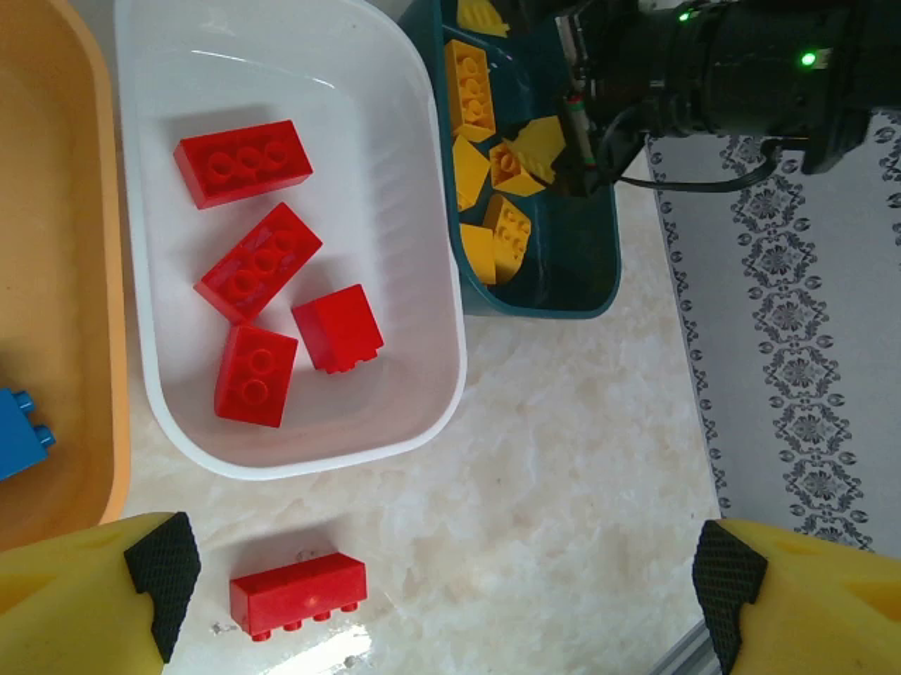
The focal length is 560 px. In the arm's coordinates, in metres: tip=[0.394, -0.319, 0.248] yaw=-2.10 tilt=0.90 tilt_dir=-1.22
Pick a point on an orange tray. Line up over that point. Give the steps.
Orange tray: at (69, 281)
Going straight down, the gripper lands at: (151, 481)
Gap right in the picture: about -0.045 m
Gap up in the picture: about 0.092 m
Picture right, in the arm's axes = (cos(yaw), sin(yaw)) = (cos(-2.10), sin(-2.10)) = (-0.505, -0.863)
Picture up, in the arm's axes = (-sin(yaw), cos(yaw)) = (0.863, -0.505)
Move = gap right * picture right + gap up * picture up = -0.045 * (-0.505, -0.863) + 0.092 * (0.863, -0.505) = (0.102, -0.008) m
New position = tip + move = (0.394, -0.319) + (0.102, -0.008) = (0.496, -0.327) m
Length of the move = sqrt(0.102^2 + (-0.008)^2) = 0.102 m
Lined up before moving (within 0.02 m)? 0.102 >= 0.02, so no
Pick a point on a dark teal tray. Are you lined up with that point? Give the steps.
Dark teal tray: at (577, 288)
Going straight down, the gripper lands at: (151, 481)
Gap right in the picture: about 0.274 m
Gap up in the picture: about 0.139 m
Picture right, in the arm's axes = (cos(yaw), sin(yaw)) = (cos(-2.10), sin(-2.10)) = (-0.505, -0.863)
Picture up, in the arm's axes = (-sin(yaw), cos(yaw)) = (0.863, -0.505)
Move = gap right * picture right + gap up * picture up = 0.274 * (-0.505, -0.863) + 0.139 * (0.863, -0.505) = (-0.018, -0.307) m
New position = tip + move = (0.394, -0.319) + (-0.018, -0.307) = (0.376, -0.626) m
Length of the move = sqrt((-0.018)^2 + (-0.307)^2) = 0.308 m
Lined up (within 0.02 m)? 0.308 >= 0.02, so no
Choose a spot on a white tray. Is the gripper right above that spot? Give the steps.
White tray: at (423, 169)
Going straight down, the gripper lands at: (151, 481)
Gap right in the picture: about 0.115 m
Gap up in the picture: about 0.178 m
Picture right, in the arm's axes = (cos(yaw), sin(yaw)) = (cos(-2.10), sin(-2.10)) = (-0.505, -0.863)
Picture up, in the arm's axes = (-sin(yaw), cos(yaw)) = (0.863, -0.505)
Move = gap right * picture right + gap up * picture up = 0.115 * (-0.505, -0.863) + 0.178 * (0.863, -0.505) = (0.096, -0.189) m
New position = tip + move = (0.394, -0.319) + (0.096, -0.189) = (0.490, -0.508) m
Length of the move = sqrt(0.096^2 + (-0.189)^2) = 0.212 m
Lined up (within 0.02 m)? 0.212 >= 0.02, so no
